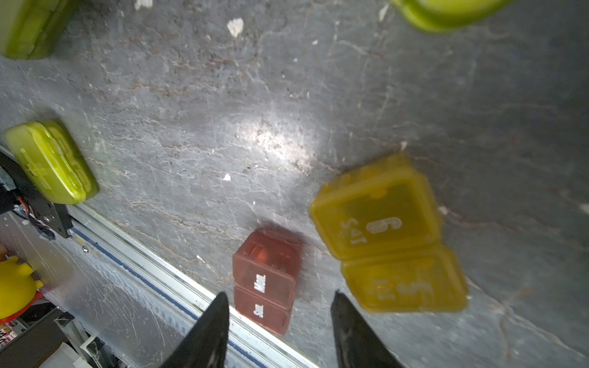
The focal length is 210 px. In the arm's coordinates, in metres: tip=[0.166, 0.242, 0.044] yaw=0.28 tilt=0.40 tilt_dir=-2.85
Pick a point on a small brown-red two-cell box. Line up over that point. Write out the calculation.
Small brown-red two-cell box: pixel (264, 279)
Going straight down, the gripper lands at: (308, 248)
Gap right in the image ≈ -0.019 m
Gap up in the image ≈ -0.013 m
Image right, in the arm's axes = (cos(yaw), sin(yaw)) = (cos(0.28), sin(0.28)) = (0.961, 0.276)
Image up, in the arm's axes = (-sin(yaw), cos(yaw)) = (-0.276, 0.961)
Move = gap right × image right + gap up × image up = -0.019 × (0.961, 0.276) + (-0.013) × (-0.276, 0.961) = (-0.015, -0.018) m
Target = tip + move = (0.166, 0.242) + (-0.015, -0.018) = (0.151, 0.224) m
Length of the move = √((-0.015)² + (-0.018)²) = 0.023 m
Lined up before the move (within 0.02 m)? 0.023 ≥ 0.02, so no
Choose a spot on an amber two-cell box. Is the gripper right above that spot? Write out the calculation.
Amber two-cell box: pixel (382, 235)
Going straight down, the gripper lands at: (308, 248)
Gap right in the image ≈ 0.034 m
Gap up in the image ≈ 0.038 m
Image right, in the arm's axes = (cos(yaw), sin(yaw)) = (cos(0.28), sin(0.28)) = (0.961, 0.276)
Image up, in the arm's axes = (-sin(yaw), cos(yaw)) = (-0.276, 0.961)
Move = gap right × image right + gap up × image up = 0.034 × (0.961, 0.276) + 0.038 × (-0.276, 0.961) = (0.022, 0.046) m
Target = tip + move = (0.166, 0.242) + (0.022, 0.046) = (0.188, 0.288) m
Length of the move = √(0.022² + 0.046²) = 0.051 m
Lined up (within 0.02 m)? 0.051 ≥ 0.02, so no
